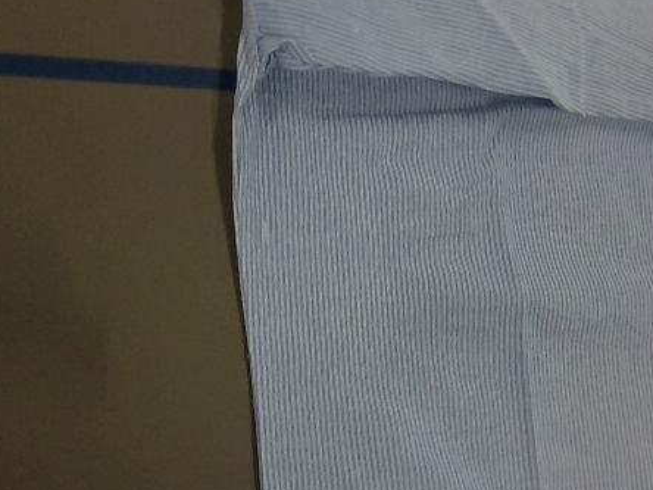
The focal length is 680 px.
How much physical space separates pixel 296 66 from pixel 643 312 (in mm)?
211

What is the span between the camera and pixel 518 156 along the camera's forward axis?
0.34m

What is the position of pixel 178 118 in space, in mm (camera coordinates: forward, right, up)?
(292, -64, 54)

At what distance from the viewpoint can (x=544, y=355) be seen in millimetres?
330

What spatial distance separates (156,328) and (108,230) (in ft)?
0.15

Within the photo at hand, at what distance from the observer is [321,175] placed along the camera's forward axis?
0.31 meters

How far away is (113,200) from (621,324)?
0.816 ft

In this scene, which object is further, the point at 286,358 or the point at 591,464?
the point at 591,464

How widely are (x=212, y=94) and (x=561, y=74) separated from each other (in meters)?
0.17

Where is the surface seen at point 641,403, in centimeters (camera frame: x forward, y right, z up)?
(34.3, 15.3, -7.8)

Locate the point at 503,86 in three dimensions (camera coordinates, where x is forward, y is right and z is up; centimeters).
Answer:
(32.9, 8.2, 7.4)

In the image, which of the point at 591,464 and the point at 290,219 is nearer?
the point at 290,219

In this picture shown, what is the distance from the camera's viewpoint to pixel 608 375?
0.34 metres

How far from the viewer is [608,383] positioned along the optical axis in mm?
339

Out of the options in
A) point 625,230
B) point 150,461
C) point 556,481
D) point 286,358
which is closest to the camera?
point 150,461

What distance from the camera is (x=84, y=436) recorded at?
25.7 cm

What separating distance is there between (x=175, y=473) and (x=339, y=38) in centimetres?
20.4

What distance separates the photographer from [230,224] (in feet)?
0.95

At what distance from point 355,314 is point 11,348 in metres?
0.14

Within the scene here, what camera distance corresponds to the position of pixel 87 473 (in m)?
0.26

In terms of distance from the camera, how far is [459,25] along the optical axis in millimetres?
347

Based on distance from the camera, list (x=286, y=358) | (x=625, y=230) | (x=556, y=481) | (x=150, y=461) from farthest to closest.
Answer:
(x=625, y=230) → (x=556, y=481) → (x=286, y=358) → (x=150, y=461)

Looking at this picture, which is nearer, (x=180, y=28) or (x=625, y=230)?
(x=180, y=28)
